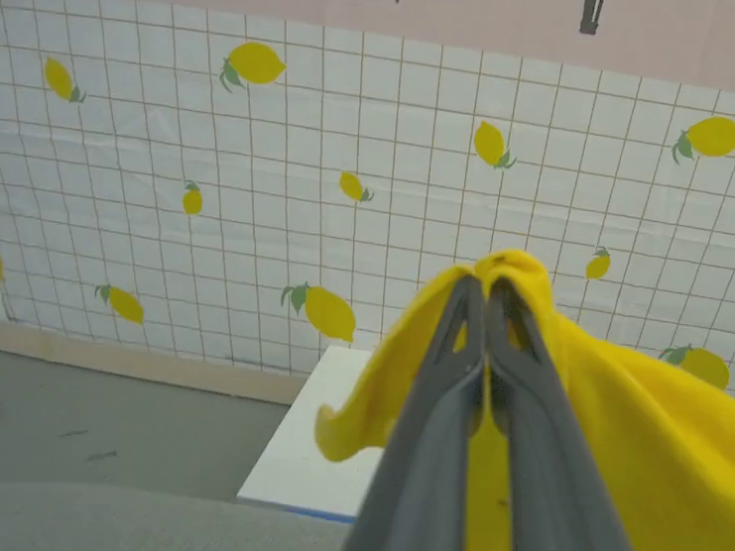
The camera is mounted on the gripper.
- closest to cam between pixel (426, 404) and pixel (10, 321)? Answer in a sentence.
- Pixel (426, 404) is nearer.
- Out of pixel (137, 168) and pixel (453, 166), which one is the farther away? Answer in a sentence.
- My answer is pixel (137, 168).
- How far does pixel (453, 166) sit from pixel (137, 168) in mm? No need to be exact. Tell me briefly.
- About 461 millimeters.
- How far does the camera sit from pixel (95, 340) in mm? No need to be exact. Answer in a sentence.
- It's about 950 millimeters away.
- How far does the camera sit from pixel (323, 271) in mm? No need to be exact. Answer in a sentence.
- That's 765 millimeters.
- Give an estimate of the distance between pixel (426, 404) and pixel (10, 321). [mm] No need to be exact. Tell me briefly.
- Looks like 1111 millimeters.
